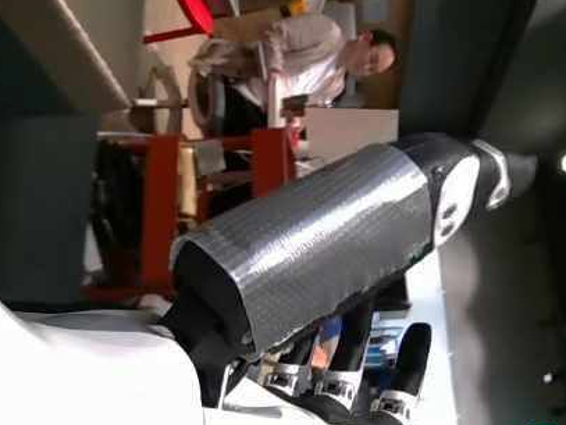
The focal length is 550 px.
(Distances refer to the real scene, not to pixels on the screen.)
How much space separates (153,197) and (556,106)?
4.218m

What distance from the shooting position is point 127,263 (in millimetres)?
1510

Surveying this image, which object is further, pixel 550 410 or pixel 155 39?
pixel 550 410

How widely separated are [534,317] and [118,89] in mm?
5429

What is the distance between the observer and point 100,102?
0.273 m

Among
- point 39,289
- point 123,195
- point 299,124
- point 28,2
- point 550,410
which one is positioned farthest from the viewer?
point 550,410

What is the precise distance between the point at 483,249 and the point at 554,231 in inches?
27.31

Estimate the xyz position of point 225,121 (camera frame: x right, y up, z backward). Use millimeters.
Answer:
(-229, 368, -2273)

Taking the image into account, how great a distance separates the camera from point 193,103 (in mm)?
2337

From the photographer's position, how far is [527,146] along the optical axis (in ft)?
16.851

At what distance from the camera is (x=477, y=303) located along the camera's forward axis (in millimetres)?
5105

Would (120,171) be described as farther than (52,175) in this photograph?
Yes

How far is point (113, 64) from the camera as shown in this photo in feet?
0.979

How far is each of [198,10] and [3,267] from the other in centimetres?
165.8

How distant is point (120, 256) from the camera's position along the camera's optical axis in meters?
1.496

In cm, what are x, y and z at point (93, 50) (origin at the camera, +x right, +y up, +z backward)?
(-8.0, 6.9, -24.1)

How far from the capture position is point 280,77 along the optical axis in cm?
212.4

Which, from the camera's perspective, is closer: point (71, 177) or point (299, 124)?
point (71, 177)

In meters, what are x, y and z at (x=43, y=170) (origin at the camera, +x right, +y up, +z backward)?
(-0.157, 0.027, -0.370)

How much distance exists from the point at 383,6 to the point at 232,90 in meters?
2.377

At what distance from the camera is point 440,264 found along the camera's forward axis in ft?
17.443

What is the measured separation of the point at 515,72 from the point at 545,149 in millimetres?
1232

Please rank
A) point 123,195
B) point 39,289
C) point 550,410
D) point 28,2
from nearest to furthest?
point 28,2
point 39,289
point 123,195
point 550,410
